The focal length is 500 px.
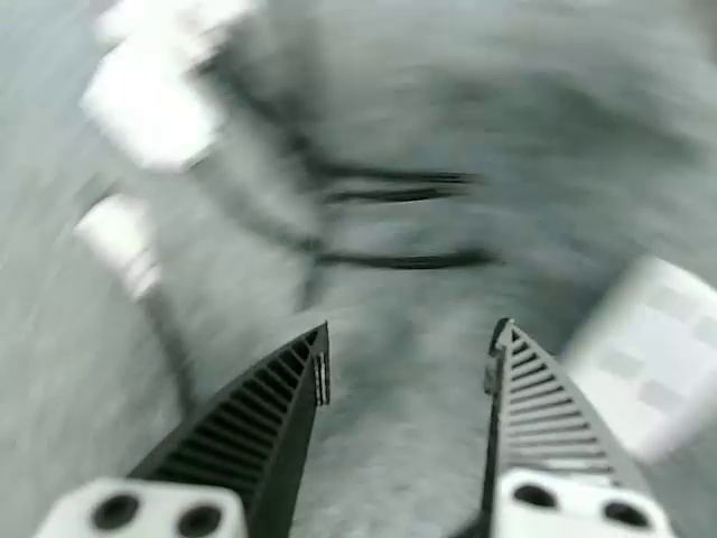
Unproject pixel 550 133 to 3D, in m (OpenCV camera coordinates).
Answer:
(0.062, -0.043, 0.163)

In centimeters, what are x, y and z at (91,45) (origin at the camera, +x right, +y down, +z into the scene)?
(-12.5, -10.5, 23.7)

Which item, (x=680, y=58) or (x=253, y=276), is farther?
(x=253, y=276)

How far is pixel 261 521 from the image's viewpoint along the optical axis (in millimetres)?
81

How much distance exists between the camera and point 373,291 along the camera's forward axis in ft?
0.591

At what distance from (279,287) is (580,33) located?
134 mm

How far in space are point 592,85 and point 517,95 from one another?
22 mm

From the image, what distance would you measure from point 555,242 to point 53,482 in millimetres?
232

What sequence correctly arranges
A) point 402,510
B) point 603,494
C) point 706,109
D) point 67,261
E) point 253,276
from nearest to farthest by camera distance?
point 603,494, point 706,109, point 402,510, point 253,276, point 67,261

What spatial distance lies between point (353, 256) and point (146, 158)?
0.094 m

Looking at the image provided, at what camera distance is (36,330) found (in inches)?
9.28

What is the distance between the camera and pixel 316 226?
0.190 metres

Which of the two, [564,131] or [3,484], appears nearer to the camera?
[564,131]

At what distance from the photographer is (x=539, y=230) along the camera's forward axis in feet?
0.535

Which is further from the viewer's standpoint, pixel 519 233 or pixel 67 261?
pixel 67 261

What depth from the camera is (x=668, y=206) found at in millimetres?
151

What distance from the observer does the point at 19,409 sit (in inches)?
9.27

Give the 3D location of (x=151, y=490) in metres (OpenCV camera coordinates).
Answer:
(-0.030, 0.032, 0.074)

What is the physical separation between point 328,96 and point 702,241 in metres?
0.133

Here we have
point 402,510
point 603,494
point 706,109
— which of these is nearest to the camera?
point 603,494

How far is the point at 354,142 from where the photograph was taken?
187 millimetres

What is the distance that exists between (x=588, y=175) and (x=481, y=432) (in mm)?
88

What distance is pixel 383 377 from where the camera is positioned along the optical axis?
0.176m
